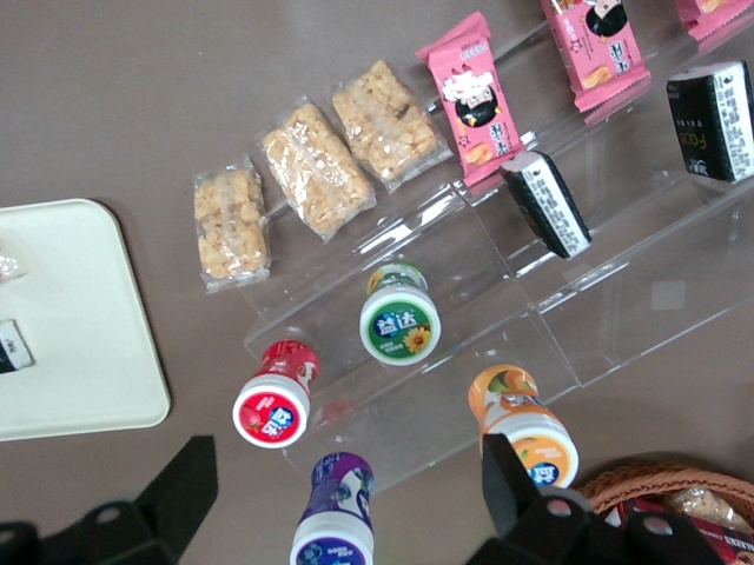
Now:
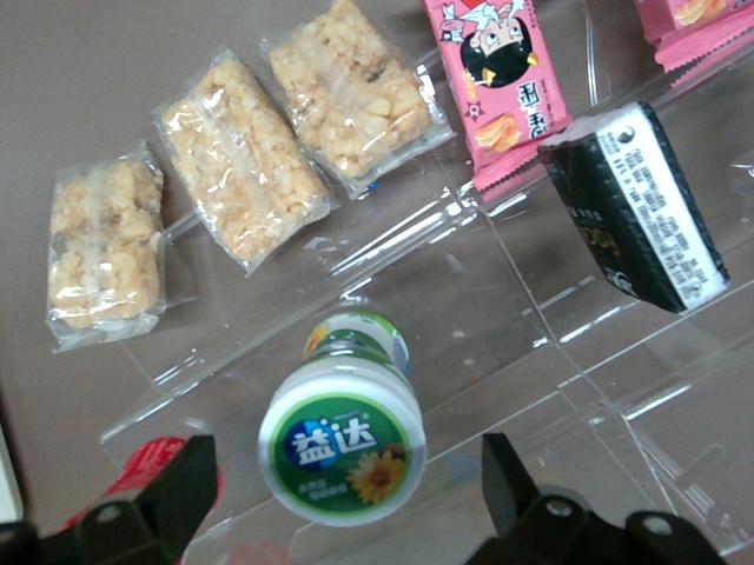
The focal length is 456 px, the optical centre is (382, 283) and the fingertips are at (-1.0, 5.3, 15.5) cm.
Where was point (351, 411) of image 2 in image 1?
[405, 308]
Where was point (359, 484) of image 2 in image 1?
[409, 343]
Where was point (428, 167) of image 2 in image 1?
[435, 169]
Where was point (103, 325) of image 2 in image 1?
[235, 276]
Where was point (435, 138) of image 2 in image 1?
[440, 155]
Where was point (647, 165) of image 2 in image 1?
[547, 186]
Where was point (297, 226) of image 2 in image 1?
[356, 212]
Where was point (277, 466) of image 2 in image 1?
[370, 336]
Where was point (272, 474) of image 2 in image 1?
[367, 340]
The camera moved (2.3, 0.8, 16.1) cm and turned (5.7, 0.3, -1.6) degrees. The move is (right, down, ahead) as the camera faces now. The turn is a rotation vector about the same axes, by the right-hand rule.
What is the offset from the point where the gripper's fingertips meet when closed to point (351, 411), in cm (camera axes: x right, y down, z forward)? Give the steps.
Same point in image 1: (405, 308)
Lens distortion: small
Corrected for the turn = (405, 308) rotated by (-5.7, -0.3, 1.6) degrees = (401, 354)
Disparity in y = 354 - 411 = -57 px
Pixels from centre = 354 - 283 = 71 px
Depth = (focal length · move down - pixels from centre · move ahead) / disparity = (456 · 0.8 - 71 · 16.1) / (-57) = (364.8 - 1143.1) / (-57) = -778.3 / (-57) = 13.7 cm
Right of the camera = (x - centre x) · depth / focal length = (351 - 382) · 13.7 / 456 = -0.9 cm
Down from the camera = (y - centre y) · depth / focal length = (411 - 283) · 13.7 / 456 = 3.8 cm
From the fingertips = (right, down, depth) - fingertips = (-0.9, 3.8, 13.7) - (-1.0, 5.3, 15.5) = (0.1, -1.5, -1.8) cm
If I closed now, would that point be between the fingertips? maybe
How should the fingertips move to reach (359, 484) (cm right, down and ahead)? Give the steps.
Same point in image 1: (409, 343)
Lens distortion: small
Corrected for the turn = (409, 343) rotated by (-5.7, -0.3, 1.6) degrees = (405, 391)
Disparity in y = 391 - 484 = -93 px
Pixels from centre = 391 - 283 = 108 px
Depth = (focal length · move down - pixels from centre · move ahead) / disparity = (456 · 0.8 - 108 · 16.1) / (-93) = (364.8 - 1738.8) / (-93) = -1374 / (-93) = 14.8 cm
Right of the camera = (x - centre x) · depth / focal length = (359 - 382) · 14.8 / 456 = -0.7 cm
Down from the camera = (y - centre y) · depth / focal length = (484 - 283) · 14.8 / 456 = 6.5 cm
From the fingertips = (right, down, depth) - fingertips = (-0.7, 6.5, 14.8) - (-1.0, 5.3, 15.5) = (0.3, 1.2, -0.7) cm
If I closed now, would that point be between the fingertips? maybe
